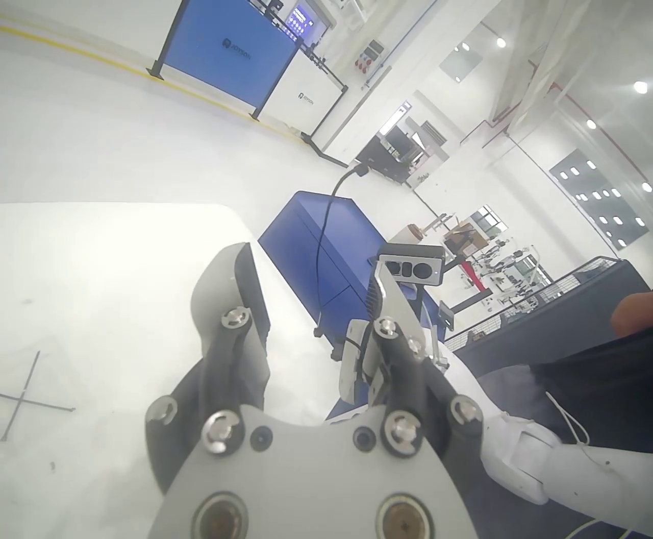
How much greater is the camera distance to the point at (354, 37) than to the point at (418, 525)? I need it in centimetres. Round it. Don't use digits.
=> Three hundred fifty-three centimetres
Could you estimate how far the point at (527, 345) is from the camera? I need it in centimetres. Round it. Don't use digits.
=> One hundred forty-seven centimetres
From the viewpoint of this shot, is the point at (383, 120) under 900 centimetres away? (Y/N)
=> Y
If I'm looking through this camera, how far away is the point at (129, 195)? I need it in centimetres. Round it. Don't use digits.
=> One hundred thirty-two centimetres
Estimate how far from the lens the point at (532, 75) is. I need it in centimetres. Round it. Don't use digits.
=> Four hundred eighty-three centimetres
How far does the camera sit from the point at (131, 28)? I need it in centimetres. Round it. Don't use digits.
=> One hundred eighty-nine centimetres
